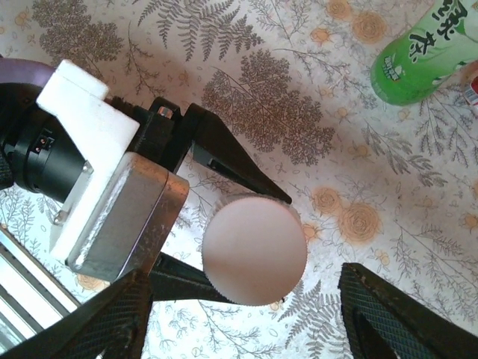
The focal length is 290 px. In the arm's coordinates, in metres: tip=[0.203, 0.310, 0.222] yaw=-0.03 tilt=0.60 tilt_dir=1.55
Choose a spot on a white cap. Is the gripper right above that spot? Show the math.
White cap: pixel (254, 250)
Going straight down, the gripper lands at: (246, 276)
Offset right in the image ≈ 0.003 m
Offset up in the image ≈ 0.009 m
Image right, in the arm's axes = (cos(yaw), sin(yaw)) = (cos(-0.03), sin(-0.03)) = (1.000, -0.030)
Image up, in the arm's axes = (-sin(yaw), cos(yaw)) = (0.030, 1.000)
Move = offset right * image right + offset up * image up = 0.003 * (1.000, -0.030) + 0.009 * (0.030, 1.000) = (0.003, 0.009) m
New position = tip + move = (0.203, 0.310) + (0.003, 0.009) = (0.206, 0.319) m
Distance to move = sqrt(0.003^2 + 0.009^2) = 0.009 m
Lined up (within 0.02 m)? 0.009 < 0.02, so yes
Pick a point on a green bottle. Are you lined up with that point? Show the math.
Green bottle: pixel (429, 52)
Going straight down, the gripper lands at: (246, 276)
Offset right in the image ≈ 0.149 m
Offset up in the image ≈ 0.149 m
Image right, in the arm's axes = (cos(yaw), sin(yaw)) = (cos(-0.03), sin(-0.03)) = (1.000, -0.030)
Image up, in the arm's axes = (-sin(yaw), cos(yaw)) = (0.030, 1.000)
Move = offset right * image right + offset up * image up = 0.149 * (1.000, -0.030) + 0.149 * (0.030, 1.000) = (0.153, 0.145) m
New position = tip + move = (0.203, 0.310) + (0.153, 0.145) = (0.356, 0.455) m
Distance to move = sqrt(0.153^2 + 0.145^2) = 0.211 m
Lined up (within 0.02 m)? 0.211 >= 0.02, so no
